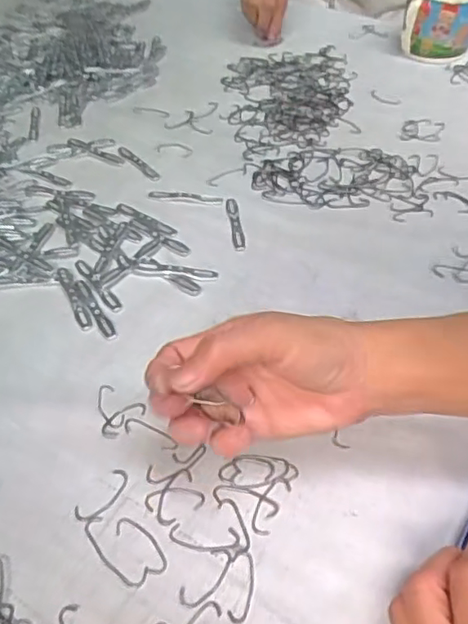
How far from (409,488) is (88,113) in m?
0.53

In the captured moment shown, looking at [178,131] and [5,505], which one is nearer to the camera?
[5,505]

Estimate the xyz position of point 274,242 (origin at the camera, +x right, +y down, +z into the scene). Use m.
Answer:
(0.034, -0.060, 0.517)

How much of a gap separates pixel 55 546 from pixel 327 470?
166mm

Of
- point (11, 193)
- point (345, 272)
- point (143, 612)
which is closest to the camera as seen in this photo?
point (143, 612)

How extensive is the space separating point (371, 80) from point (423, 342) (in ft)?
1.69

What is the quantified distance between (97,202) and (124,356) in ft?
0.62

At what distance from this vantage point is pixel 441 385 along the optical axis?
0.29 meters

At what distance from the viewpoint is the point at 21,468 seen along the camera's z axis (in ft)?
1.23

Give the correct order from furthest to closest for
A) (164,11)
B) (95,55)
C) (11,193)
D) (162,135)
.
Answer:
1. (164,11)
2. (95,55)
3. (162,135)
4. (11,193)

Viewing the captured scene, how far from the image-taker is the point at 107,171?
594 mm

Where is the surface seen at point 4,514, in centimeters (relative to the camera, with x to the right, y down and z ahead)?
(-13.7, 12.1, 35.3)

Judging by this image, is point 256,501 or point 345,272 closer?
point 256,501

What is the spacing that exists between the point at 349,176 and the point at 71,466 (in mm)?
376

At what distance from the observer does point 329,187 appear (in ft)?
1.87

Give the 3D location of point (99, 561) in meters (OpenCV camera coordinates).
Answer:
(-0.075, 0.140, 0.331)

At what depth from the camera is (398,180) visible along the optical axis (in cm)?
57.5

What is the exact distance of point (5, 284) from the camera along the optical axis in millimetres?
487

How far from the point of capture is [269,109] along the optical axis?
0.67 metres

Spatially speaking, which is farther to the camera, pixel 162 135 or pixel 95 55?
pixel 95 55

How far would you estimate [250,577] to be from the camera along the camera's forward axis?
32.4cm

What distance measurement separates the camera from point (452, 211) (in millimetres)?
540

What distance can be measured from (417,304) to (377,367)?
0.19 m
